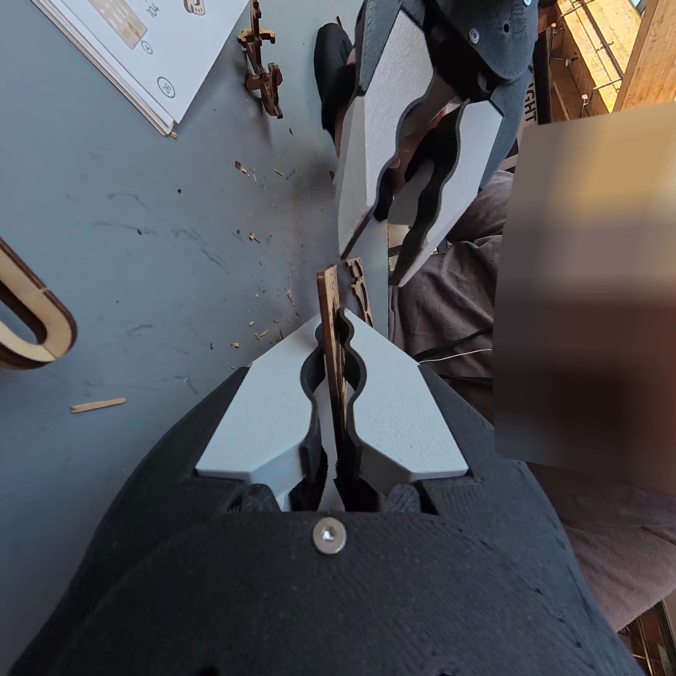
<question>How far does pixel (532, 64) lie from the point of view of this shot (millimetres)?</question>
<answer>It's roughly 592mm from the lens.</answer>
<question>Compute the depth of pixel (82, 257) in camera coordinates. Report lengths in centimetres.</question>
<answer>Depth: 8.2cm.</answer>
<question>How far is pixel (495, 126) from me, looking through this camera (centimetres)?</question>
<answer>It's roughly 14.4cm from the lens.</answer>
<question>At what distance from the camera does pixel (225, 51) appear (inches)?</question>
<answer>Roughly 5.8in.</answer>
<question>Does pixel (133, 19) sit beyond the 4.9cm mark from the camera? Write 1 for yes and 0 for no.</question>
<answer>1</answer>
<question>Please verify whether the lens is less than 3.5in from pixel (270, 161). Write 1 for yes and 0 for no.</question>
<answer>0</answer>
